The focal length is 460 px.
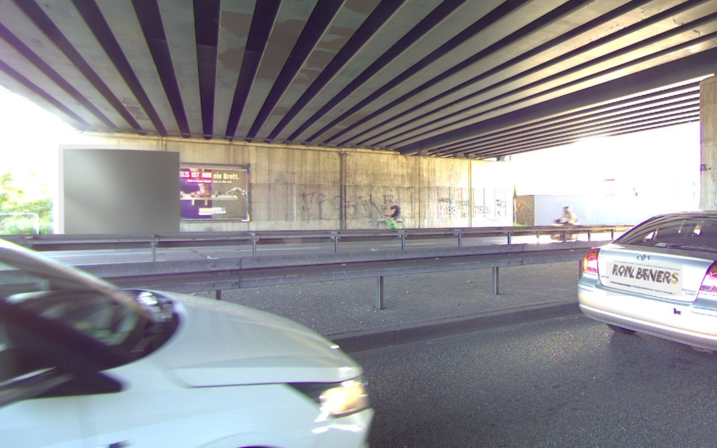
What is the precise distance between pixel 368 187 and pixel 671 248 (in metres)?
24.6

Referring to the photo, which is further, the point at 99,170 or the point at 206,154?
the point at 206,154

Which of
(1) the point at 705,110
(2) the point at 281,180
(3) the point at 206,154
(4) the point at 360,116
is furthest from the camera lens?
(2) the point at 281,180

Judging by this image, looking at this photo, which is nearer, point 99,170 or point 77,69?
point 77,69

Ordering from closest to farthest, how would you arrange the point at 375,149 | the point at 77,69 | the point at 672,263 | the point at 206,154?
the point at 672,263 → the point at 77,69 → the point at 206,154 → the point at 375,149

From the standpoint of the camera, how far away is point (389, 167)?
29.0m

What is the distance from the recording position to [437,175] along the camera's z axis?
3072 cm

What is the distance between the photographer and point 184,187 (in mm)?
23968

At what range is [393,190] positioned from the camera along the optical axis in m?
29.3

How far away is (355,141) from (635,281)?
25.0 metres

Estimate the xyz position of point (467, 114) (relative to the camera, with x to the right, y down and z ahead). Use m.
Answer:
(4.84, -4.70, 20.12)

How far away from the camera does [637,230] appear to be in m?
4.58

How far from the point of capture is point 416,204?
98.9 ft

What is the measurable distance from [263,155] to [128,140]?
6405 mm

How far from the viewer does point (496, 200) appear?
108ft

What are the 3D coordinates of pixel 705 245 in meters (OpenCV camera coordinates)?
(3.19, 0.20, 4.02)

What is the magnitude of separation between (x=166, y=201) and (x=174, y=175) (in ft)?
4.23

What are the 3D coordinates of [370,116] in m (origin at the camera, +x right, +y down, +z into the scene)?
(0.53, -4.47, 19.91)

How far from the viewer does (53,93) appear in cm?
1668

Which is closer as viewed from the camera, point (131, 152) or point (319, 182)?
point (131, 152)

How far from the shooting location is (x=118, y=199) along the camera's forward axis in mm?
22750

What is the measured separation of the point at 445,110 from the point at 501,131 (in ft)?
22.6

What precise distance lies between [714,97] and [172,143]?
73.0 feet
